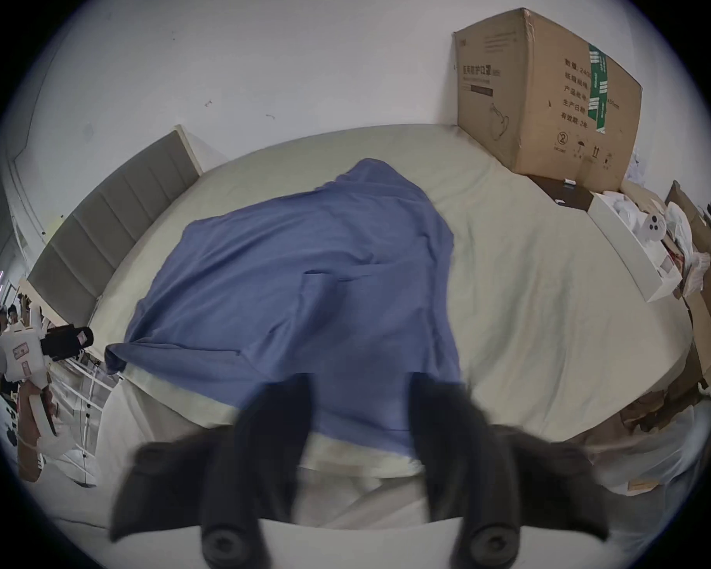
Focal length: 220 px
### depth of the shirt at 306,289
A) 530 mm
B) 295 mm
B

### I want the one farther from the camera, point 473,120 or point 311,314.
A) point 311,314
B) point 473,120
B

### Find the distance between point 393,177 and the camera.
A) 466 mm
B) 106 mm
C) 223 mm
A

